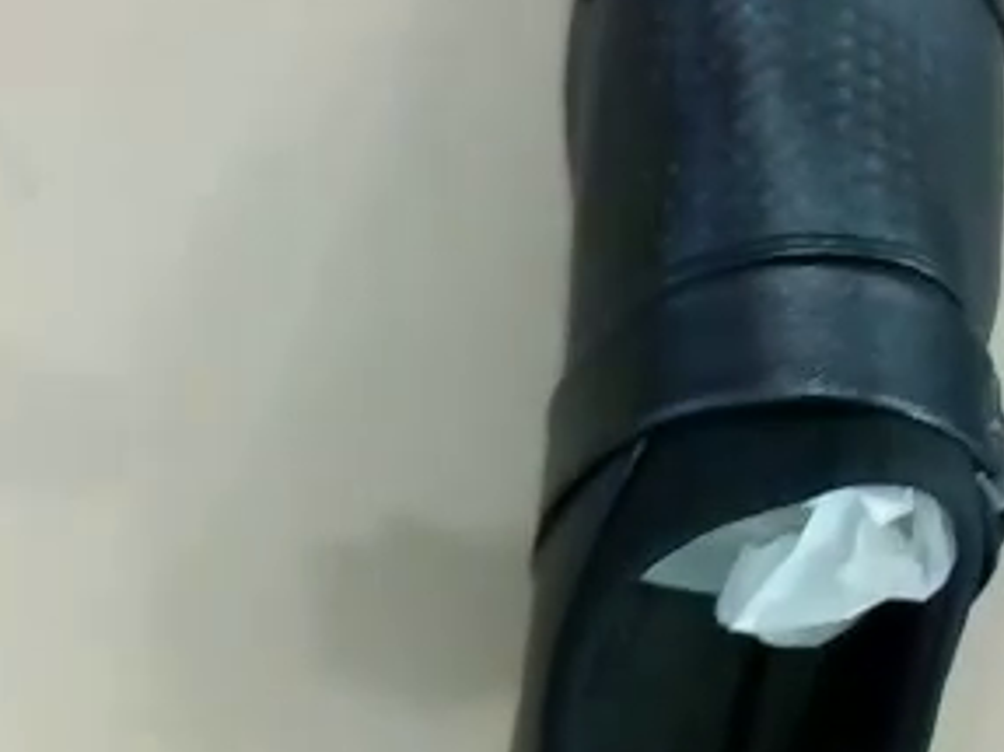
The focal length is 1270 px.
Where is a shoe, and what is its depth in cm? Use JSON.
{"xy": [788, 54], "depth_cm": 19.2}
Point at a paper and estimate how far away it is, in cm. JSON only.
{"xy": [795, 571], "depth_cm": 18.5}
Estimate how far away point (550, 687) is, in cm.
18.7
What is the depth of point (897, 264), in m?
0.178
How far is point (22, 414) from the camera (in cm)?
26.1
